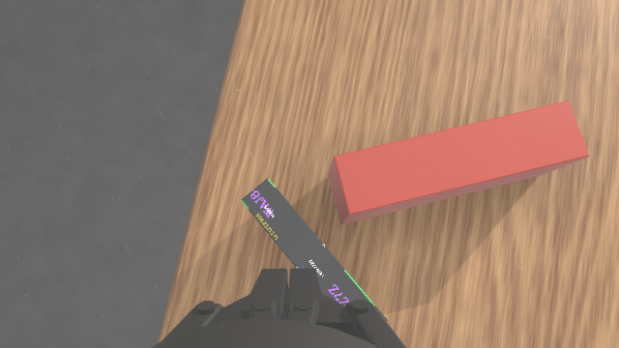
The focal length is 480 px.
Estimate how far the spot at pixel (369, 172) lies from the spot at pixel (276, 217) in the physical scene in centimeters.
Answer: ~6.1 cm
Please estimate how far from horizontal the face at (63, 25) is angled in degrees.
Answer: ~0°
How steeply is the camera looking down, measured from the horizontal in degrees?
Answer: ~79°
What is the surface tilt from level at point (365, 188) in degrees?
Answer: ~0°
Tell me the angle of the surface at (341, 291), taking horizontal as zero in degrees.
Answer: ~0°
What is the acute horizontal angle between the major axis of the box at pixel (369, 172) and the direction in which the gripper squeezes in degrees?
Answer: ~13°
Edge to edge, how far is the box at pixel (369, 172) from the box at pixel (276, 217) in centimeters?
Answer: ~2.2 cm
